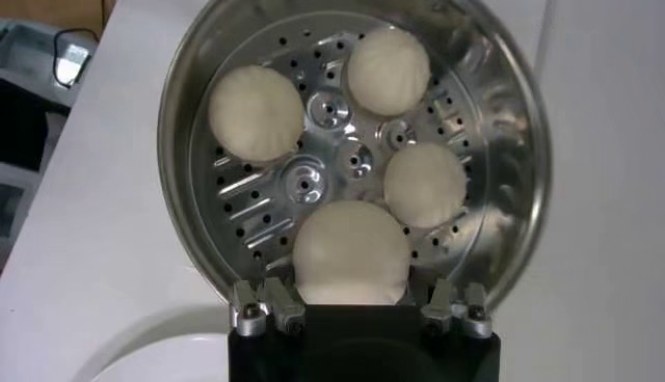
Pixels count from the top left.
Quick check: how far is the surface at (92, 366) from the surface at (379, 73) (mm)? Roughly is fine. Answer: Around 434mm.
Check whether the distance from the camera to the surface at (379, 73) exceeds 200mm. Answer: yes
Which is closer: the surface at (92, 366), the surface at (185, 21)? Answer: The surface at (92, 366) is the nearer one.
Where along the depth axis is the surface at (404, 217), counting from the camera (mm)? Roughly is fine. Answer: Around 308mm.
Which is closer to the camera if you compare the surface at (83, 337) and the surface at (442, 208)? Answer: The surface at (442, 208), by the look of it.
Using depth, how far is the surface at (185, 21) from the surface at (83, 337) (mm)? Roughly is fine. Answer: approx 399mm
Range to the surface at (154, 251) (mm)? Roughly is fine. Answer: I'd estimate 405mm.
